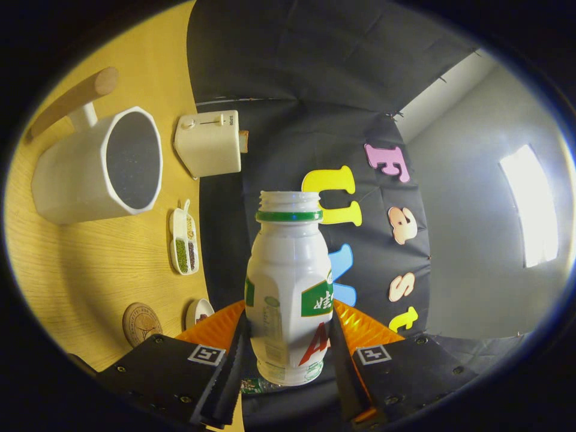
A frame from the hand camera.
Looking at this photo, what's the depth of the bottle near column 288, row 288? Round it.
9 cm
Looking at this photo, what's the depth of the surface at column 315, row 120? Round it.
109 cm
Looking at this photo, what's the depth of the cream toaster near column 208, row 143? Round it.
52 cm
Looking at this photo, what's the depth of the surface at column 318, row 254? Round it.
10 cm
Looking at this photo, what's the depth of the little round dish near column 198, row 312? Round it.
42 cm
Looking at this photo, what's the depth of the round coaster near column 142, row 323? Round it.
19 cm
